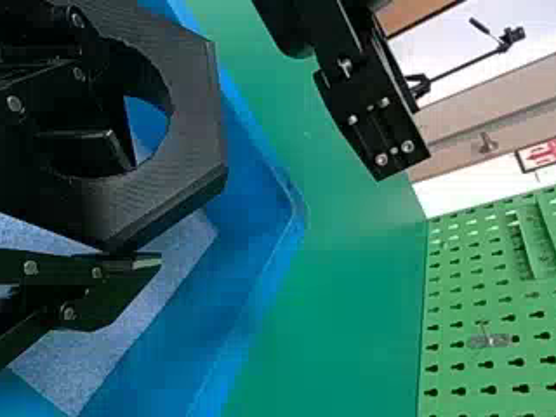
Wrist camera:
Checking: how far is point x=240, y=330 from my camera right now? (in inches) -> I'd estimate 8.8in.
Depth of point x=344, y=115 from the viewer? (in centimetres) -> 27.5cm.
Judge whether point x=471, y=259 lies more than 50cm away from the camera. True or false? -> true
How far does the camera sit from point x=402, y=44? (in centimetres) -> Maybe 255.3cm.
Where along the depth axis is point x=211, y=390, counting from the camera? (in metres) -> 0.196m.
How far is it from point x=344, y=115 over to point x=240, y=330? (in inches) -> Roughly 6.6in in a straight line.
